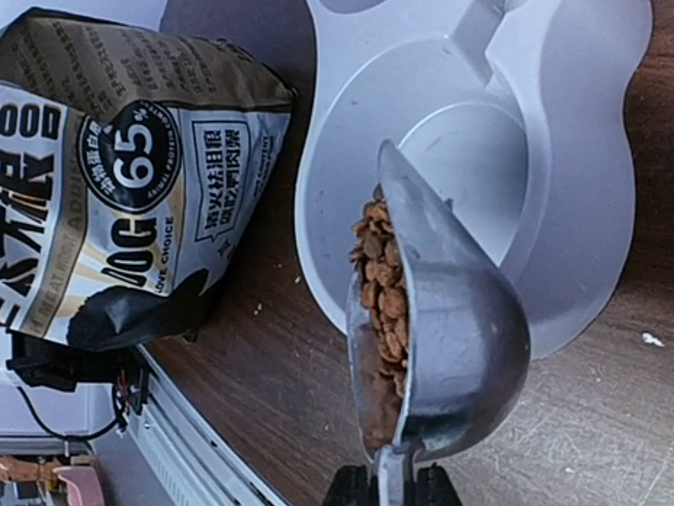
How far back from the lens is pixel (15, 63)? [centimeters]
22.8 centimeters
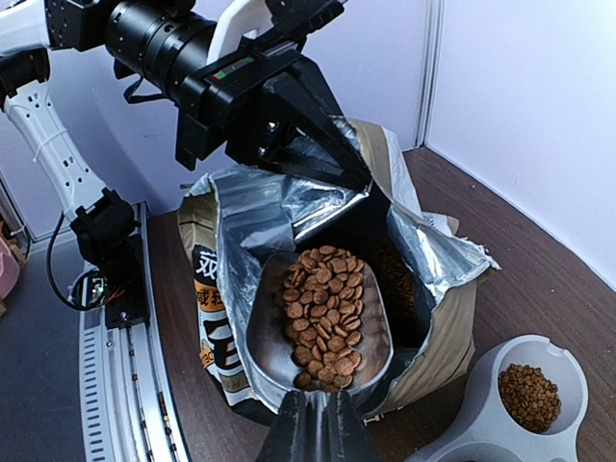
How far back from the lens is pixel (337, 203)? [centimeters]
19.1 centimeters
